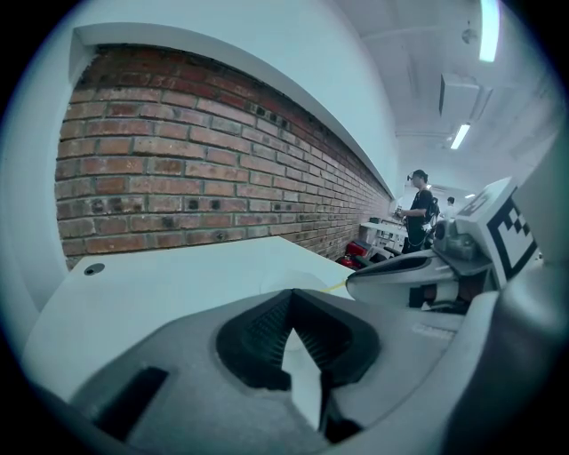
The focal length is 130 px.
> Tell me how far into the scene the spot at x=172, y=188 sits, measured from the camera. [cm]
The camera is 33.9 cm from the spot at x=172, y=188.
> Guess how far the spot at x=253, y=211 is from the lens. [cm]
Roughly 56.3 cm from the viewpoint.
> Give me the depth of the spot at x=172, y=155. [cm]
It's 31.2 cm away.
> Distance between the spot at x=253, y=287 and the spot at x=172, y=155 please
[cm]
approx 45.9 cm
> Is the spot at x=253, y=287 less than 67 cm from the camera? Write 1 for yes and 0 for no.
1
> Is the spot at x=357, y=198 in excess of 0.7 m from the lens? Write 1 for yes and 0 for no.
1
